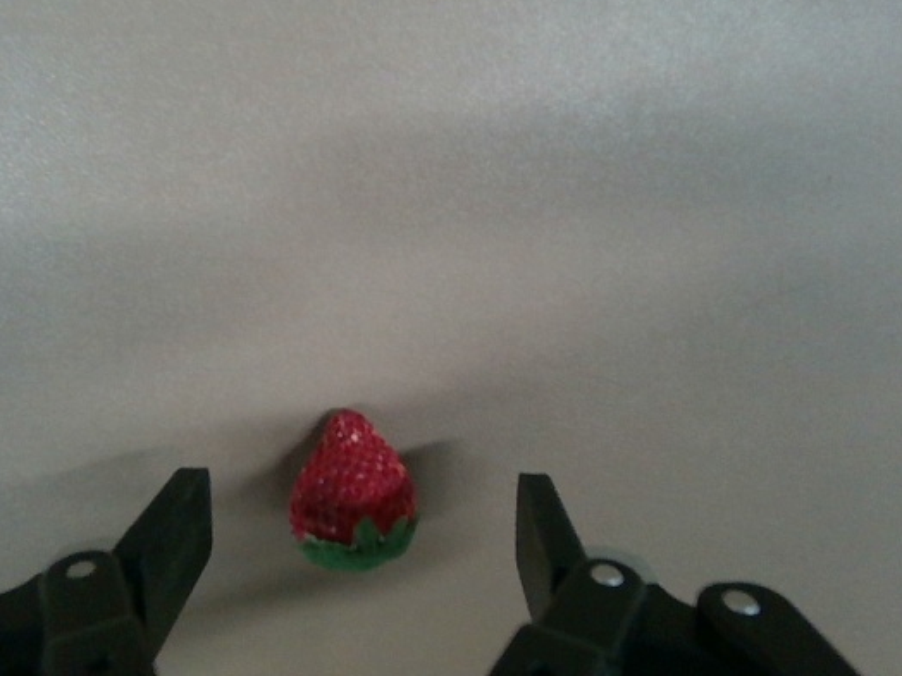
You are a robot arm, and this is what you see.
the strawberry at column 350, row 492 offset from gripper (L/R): 0.2 centimeters to the left
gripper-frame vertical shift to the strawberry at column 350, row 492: 1.2 centimeters up
